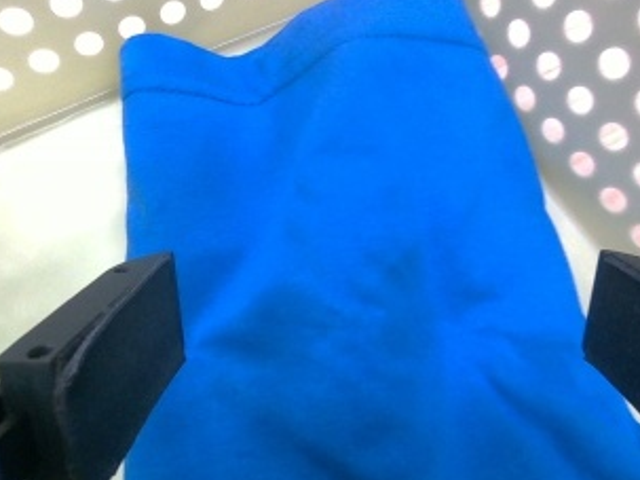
Operator: Distance of the blue cloth at pixel (353,265) from the lens? Measure in centimeters.
Robot: Roughly 12.2 centimetres from the viewpoint.
Operator: Is the surface at (161,341) farther from the camera than the surface at (178,30), or is it the other way around?
Robot: Farther: the surface at (178,30)
Operator: Work out how far the surface at (195,94) is from the camera's viewpoint. Measure in centimeters.
Robot: It's roughly 15.1 centimetres from the lens.
Operator: For my depth test, please say which of the surface at (408,34) and the surface at (115,153) is the farther object.
Robot: The surface at (115,153) is deeper.
Operator: Give me the depth of the surface at (153,457). Measure in centimeters.
Robot: Estimated at 12.2 centimetres.
Operator: How much distance lies between the surface at (178,30) and the blue cloth at pixel (353,265), point to point? Measure in centimeters.
Robot: Best guess: 11.1 centimetres.
